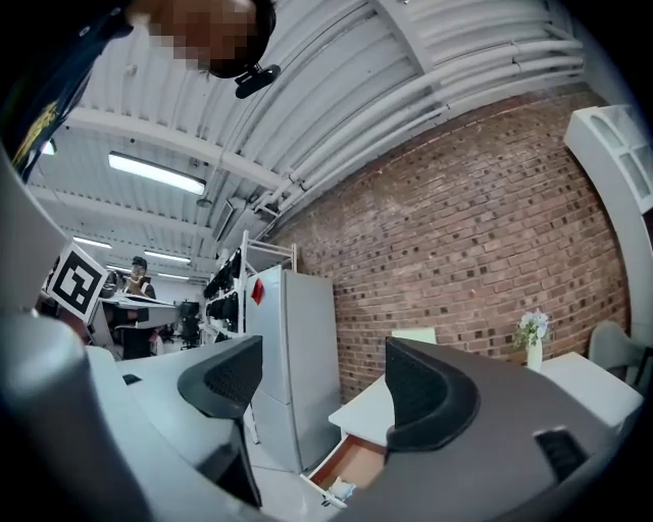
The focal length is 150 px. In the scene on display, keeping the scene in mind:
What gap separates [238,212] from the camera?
198.3 cm

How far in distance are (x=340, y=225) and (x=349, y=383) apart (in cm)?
141.3

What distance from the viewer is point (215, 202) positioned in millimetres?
2046

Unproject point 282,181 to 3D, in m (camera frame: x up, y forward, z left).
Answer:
(0.970, 1.771, 0.534)

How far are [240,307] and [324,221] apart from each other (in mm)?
1156

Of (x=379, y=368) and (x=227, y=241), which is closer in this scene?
(x=379, y=368)

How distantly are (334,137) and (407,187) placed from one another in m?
0.72

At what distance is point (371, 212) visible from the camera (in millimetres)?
1234

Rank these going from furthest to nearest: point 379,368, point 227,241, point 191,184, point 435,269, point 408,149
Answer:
point 227,241 → point 191,184 → point 408,149 → point 379,368 → point 435,269

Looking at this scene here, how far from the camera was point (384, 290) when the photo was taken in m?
1.06

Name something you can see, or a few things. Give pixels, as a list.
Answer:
- drawer (358, 461)

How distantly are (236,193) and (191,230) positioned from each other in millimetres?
1456

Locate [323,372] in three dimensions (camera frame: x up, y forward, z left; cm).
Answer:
(-82.0, 96.7, 0.6)

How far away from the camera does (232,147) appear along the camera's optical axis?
130.8 centimetres

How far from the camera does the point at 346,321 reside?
1218mm

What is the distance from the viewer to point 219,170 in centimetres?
154.9

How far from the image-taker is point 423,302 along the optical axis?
85.6cm

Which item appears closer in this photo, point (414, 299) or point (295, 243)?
point (414, 299)
